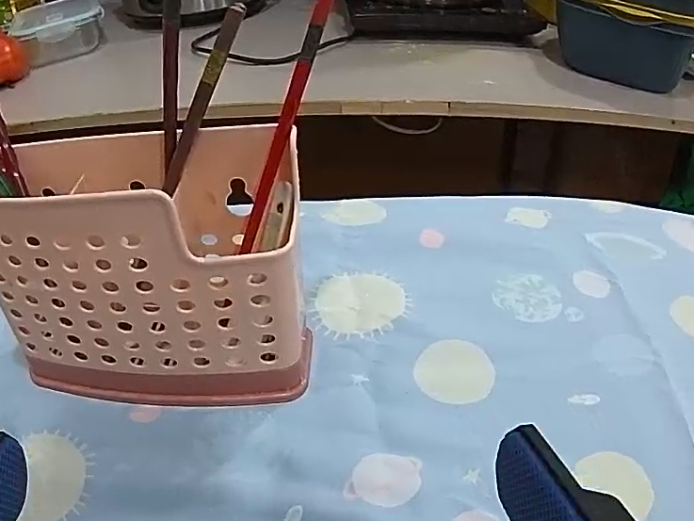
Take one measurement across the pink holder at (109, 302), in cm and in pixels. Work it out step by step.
Actual size ≈ 16.2 cm
Opposite edges: (116, 133), (141, 404)
Apparent size = √((141 − 116)² + (404 − 133)²) = 272 px
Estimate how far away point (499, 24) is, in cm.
70.5
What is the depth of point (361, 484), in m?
0.288
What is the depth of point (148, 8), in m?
0.833
